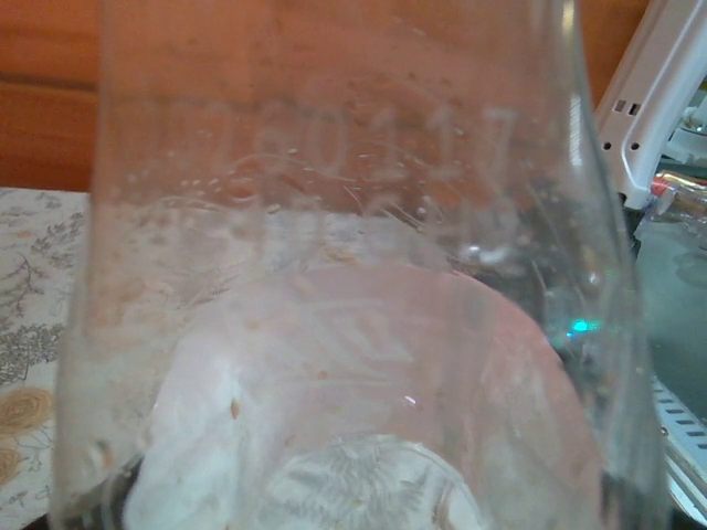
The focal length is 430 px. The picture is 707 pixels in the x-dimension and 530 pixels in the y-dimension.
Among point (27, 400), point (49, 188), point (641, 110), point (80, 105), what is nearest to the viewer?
point (27, 400)

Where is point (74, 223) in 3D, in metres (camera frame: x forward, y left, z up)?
(0.490, 0.321, 0.047)

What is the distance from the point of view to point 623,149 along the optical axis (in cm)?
32.0

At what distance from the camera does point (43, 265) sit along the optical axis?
0.414 meters

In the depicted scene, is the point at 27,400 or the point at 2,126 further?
the point at 2,126

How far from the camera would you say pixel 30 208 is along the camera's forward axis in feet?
1.654

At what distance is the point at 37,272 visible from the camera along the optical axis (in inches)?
15.93

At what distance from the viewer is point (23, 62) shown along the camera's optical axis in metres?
0.521

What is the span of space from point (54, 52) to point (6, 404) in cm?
44.4

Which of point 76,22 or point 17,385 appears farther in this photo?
point 76,22

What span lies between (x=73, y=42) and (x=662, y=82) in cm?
61.3

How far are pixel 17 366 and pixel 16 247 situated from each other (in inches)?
7.09

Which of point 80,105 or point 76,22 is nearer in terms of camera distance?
point 76,22

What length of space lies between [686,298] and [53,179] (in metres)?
0.849

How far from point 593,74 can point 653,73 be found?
334 millimetres

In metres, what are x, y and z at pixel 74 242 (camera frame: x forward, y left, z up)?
(0.457, 0.299, 0.023)

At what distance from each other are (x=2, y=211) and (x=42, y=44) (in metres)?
0.208

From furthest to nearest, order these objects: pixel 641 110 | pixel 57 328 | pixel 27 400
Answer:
pixel 57 328
pixel 641 110
pixel 27 400

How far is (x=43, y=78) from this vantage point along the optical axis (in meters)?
0.532

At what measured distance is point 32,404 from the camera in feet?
0.937

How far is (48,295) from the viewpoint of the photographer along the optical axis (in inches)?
14.95

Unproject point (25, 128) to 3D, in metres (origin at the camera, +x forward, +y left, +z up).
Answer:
(0.556, 0.428, 0.177)

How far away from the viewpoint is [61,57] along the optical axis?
523mm
